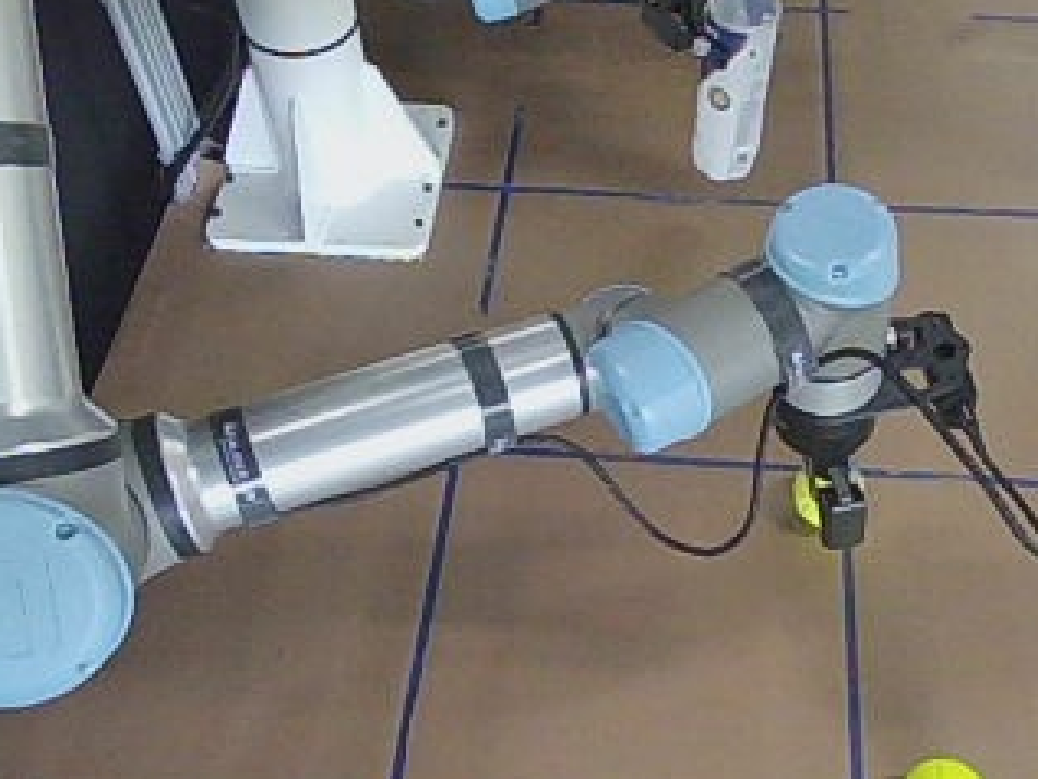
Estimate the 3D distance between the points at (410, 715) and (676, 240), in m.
0.654
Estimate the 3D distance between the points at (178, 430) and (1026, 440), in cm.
86.4
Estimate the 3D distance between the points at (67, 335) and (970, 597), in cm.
83.7
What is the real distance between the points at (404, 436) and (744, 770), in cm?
46.3
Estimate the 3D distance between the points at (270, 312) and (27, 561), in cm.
82.2
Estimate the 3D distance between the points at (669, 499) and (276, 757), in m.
0.447
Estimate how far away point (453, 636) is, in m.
1.126
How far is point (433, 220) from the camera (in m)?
1.430
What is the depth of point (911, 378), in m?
0.823
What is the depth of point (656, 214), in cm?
145.4
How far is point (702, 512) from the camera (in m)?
1.207
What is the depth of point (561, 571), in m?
1.166
